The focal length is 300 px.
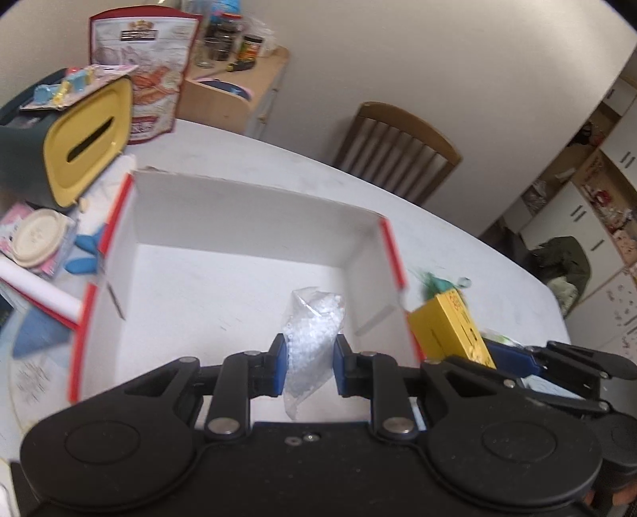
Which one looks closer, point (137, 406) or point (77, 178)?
point (137, 406)

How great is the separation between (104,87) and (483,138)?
1297mm

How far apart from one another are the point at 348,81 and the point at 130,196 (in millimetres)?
973

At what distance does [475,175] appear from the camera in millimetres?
1166

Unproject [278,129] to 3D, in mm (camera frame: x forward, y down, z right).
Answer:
(1096, -570, -136)

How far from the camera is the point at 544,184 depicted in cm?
219.0

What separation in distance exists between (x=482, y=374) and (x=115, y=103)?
1.484 ft

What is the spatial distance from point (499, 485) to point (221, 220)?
309 mm

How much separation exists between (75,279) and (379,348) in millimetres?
342

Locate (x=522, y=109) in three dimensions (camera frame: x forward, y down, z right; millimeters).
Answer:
(859, -674, 873)

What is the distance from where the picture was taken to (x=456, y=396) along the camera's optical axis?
0.069 m

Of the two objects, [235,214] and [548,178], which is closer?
[235,214]

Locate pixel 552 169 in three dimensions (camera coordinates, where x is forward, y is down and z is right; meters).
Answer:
(2.070, -0.999, 2.349)

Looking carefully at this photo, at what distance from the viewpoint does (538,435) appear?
0.045 metres

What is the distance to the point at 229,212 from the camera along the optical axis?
292 mm

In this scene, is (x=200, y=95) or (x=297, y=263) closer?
(x=297, y=263)

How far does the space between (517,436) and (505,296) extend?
0.631m

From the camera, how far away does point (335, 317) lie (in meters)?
0.157

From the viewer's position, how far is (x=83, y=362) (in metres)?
0.140

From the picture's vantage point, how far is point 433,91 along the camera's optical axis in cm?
89.8

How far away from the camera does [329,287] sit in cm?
37.6

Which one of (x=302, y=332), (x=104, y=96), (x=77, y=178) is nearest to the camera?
(x=302, y=332)

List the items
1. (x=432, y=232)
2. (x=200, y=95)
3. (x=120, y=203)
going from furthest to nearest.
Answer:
(x=432, y=232) > (x=200, y=95) > (x=120, y=203)
